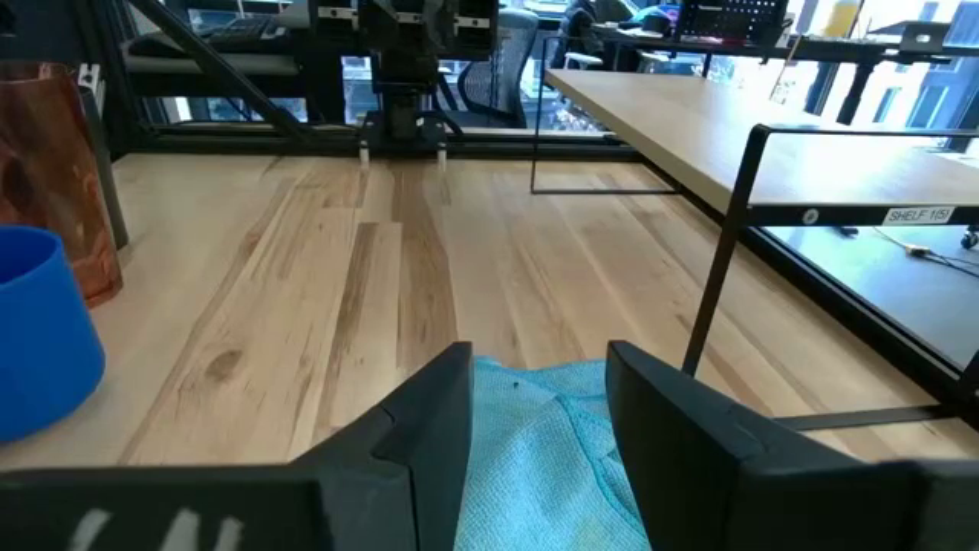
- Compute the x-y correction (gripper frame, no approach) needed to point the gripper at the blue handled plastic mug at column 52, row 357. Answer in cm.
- Left by 24.0 cm / down by 7.2 cm
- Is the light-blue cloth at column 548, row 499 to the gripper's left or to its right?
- Right
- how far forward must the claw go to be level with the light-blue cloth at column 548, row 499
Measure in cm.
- About 9.3 cm
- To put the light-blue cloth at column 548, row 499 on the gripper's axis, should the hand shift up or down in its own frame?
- Down
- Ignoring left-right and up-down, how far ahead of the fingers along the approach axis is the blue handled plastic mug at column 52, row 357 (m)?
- About 0.126 m
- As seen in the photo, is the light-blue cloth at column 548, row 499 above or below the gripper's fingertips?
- Below
